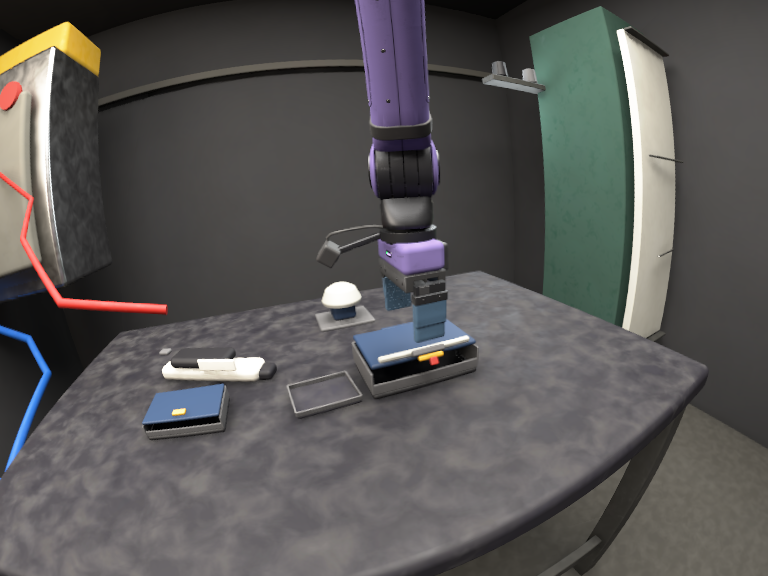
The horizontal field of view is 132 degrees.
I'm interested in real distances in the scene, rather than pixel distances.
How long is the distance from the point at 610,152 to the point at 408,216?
1323 mm

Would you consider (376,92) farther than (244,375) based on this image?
No

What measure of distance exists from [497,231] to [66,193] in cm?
259.5

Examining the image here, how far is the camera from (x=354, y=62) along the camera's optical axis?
5.653ft

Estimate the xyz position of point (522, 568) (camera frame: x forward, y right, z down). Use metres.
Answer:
(0.694, 0.417, 0.845)

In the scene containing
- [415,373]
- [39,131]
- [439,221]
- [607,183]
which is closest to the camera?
[415,373]

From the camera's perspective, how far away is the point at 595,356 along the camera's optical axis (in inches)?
20.37

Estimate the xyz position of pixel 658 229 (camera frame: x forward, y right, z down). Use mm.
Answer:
(1083, 1181, -252)

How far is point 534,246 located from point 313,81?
1892 mm

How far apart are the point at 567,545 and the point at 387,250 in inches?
42.95

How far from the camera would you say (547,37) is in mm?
1226

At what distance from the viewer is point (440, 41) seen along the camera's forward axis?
6.235 ft

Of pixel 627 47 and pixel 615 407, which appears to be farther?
pixel 627 47

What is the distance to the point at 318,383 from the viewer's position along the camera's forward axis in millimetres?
525

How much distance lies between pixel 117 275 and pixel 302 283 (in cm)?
124.1

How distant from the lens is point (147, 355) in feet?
2.14

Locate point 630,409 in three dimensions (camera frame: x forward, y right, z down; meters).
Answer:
(0.365, 0.353, 0.174)

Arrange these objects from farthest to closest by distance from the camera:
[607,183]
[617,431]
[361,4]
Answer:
[607,183] → [617,431] → [361,4]

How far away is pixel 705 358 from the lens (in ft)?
3.53

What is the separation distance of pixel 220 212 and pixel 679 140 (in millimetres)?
2507

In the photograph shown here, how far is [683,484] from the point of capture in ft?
2.49

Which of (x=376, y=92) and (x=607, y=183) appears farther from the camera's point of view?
(x=607, y=183)

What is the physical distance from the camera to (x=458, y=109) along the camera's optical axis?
2.08 m
